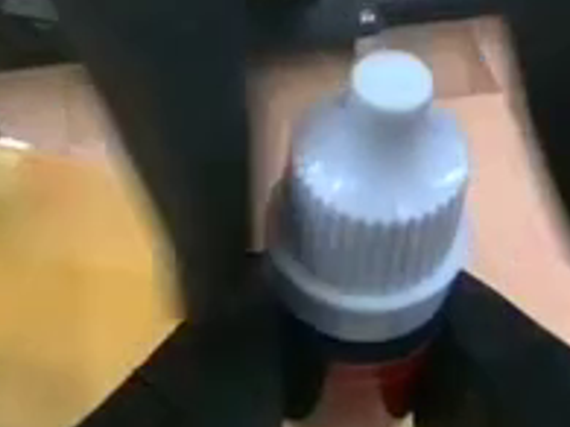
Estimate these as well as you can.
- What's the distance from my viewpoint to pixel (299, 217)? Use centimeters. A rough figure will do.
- 8 cm
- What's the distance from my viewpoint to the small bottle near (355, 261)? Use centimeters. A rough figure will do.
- 8 cm
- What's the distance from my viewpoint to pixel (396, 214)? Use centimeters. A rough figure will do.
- 7 cm
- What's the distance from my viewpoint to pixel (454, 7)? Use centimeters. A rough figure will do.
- 55 cm
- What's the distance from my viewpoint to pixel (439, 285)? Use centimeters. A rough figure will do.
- 9 cm
